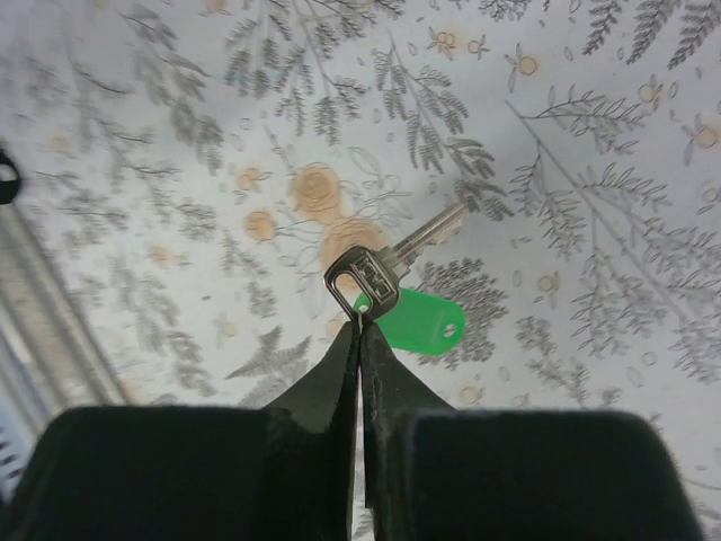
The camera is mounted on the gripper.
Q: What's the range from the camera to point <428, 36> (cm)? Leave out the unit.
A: 22.0
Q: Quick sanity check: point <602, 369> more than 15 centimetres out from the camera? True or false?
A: true
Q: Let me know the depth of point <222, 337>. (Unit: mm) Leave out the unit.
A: 265
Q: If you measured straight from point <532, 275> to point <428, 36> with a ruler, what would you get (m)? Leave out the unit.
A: 0.131
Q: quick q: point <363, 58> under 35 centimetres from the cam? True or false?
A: true
